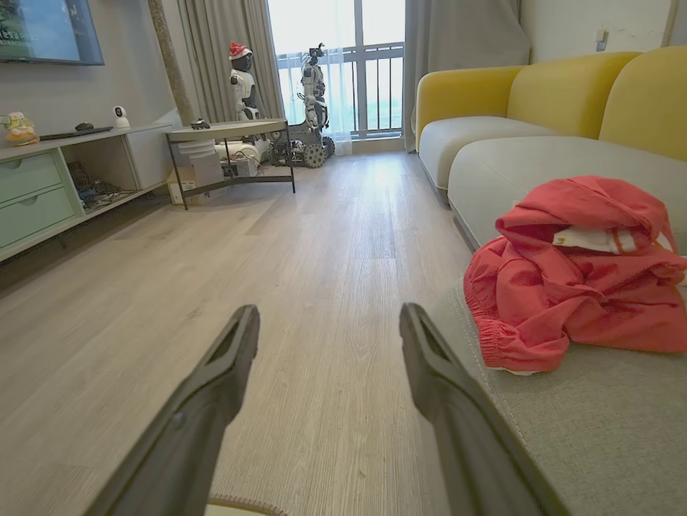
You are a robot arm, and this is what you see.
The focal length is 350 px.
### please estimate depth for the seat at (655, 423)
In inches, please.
Estimated at 10.2 inches.

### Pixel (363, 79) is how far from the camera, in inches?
Maybe 141.7 inches.

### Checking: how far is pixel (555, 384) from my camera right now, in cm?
Approximately 31.1 centimetres.

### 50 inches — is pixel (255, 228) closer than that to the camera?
no

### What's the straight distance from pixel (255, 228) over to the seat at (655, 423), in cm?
Estimated: 172.0 centimetres.

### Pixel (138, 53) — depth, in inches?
Close to 103.5 inches.

